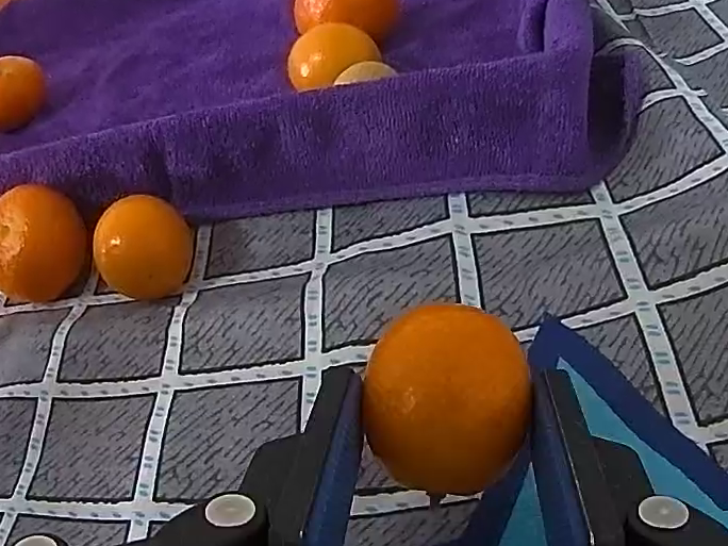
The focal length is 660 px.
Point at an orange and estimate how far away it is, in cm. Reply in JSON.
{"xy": [448, 401], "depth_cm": 10.3}
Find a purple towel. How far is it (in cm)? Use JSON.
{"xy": [165, 51], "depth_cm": 30.6}
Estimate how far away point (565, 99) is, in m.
0.182
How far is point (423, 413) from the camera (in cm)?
10.3
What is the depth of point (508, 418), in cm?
10.5
